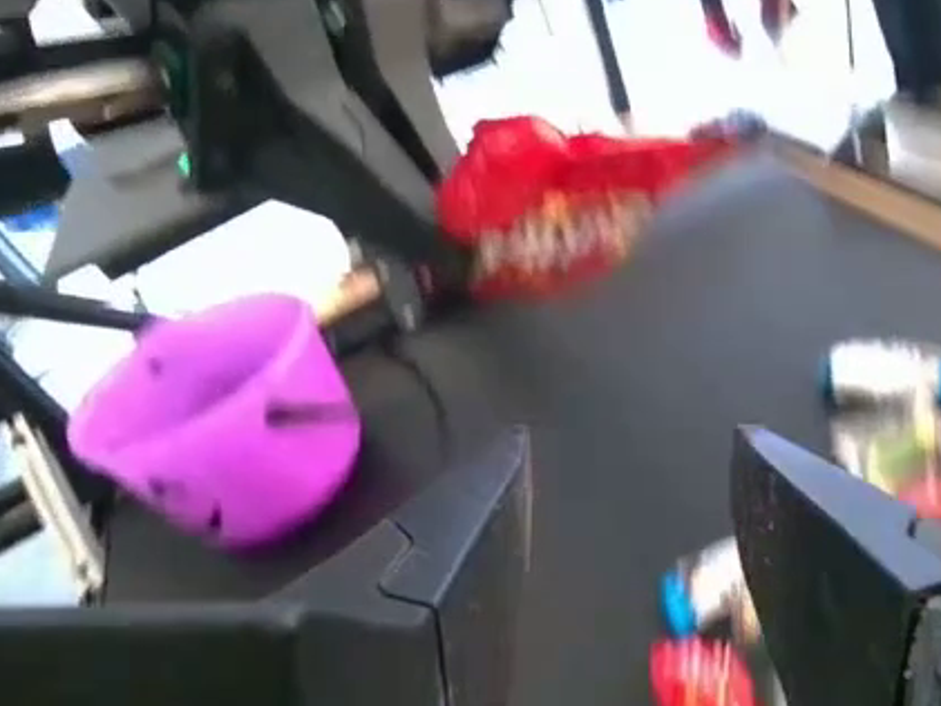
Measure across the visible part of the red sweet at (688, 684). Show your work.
True size ~ 4.9 cm
Edge pixels: (653, 684), (752, 684)
Size in pixels = 752 - 653 = 99 px
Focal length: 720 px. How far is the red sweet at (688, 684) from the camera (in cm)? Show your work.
Distance = focal length * true size / size in pixels = 720 * 4.9 / 99 = 35.6 cm
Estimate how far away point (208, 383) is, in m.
0.59
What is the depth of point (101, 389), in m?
0.53
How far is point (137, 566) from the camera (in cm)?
56.5
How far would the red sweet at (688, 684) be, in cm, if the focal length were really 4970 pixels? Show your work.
Distance = focal length * true size / size in pixels = 4970 * 4.9 / 99 = 246.0 cm
